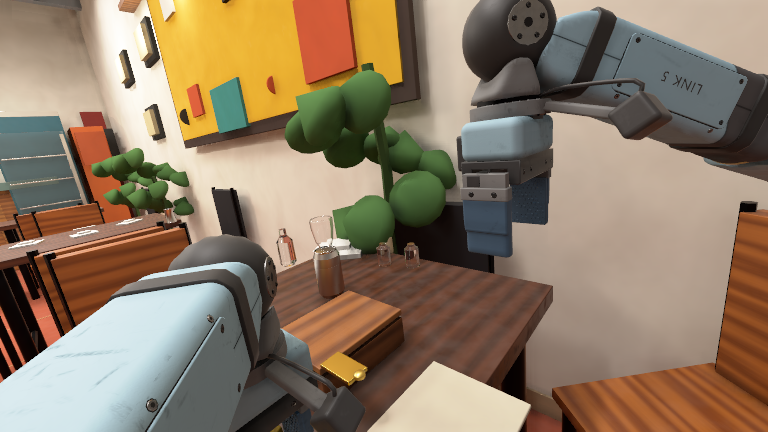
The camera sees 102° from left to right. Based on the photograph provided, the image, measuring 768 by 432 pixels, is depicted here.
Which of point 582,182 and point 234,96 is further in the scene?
point 234,96

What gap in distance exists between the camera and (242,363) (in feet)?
0.566

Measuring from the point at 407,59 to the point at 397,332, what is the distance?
3.252 feet

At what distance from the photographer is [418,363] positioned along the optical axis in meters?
0.514

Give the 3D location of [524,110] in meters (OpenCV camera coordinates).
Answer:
(0.116, -0.087, 0.259)

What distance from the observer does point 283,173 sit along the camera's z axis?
2.083m

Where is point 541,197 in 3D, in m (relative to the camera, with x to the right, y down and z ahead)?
(0.169, -0.020, 0.338)

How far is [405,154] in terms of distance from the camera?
1.194 meters

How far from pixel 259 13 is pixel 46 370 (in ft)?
6.545

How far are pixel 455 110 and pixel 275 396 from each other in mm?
1122

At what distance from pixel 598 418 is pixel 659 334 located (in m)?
0.403

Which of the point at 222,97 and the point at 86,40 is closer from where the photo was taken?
the point at 222,97

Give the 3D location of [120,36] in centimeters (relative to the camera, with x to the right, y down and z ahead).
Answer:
(-310.6, -211.6, 370.9)

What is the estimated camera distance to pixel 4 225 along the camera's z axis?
9.496 ft

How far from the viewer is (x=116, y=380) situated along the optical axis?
10.2 cm

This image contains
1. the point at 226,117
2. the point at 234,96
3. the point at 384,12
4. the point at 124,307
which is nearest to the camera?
the point at 124,307

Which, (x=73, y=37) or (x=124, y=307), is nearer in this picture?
(x=124, y=307)

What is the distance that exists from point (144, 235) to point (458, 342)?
124.7cm

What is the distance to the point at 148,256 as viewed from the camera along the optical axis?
1.181m

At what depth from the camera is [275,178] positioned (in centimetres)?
216.8

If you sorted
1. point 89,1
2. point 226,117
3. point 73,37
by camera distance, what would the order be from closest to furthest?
1. point 226,117
2. point 89,1
3. point 73,37

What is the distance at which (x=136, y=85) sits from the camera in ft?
12.412

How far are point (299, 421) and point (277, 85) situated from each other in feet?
5.818
